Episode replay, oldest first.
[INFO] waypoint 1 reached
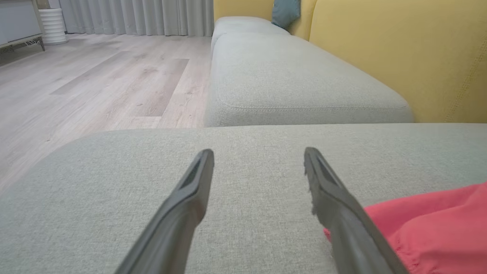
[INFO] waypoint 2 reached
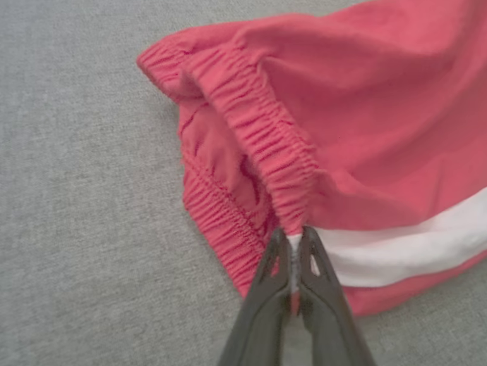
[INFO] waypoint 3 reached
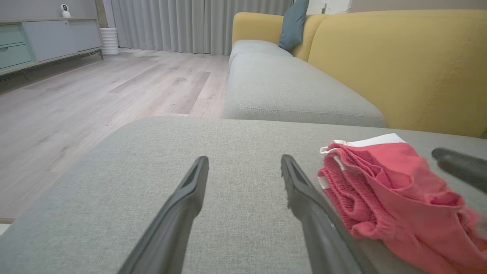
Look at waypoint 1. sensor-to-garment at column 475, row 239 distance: 142mm
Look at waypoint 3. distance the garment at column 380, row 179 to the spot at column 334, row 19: 1400mm
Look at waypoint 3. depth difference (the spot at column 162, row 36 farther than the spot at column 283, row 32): 1470mm
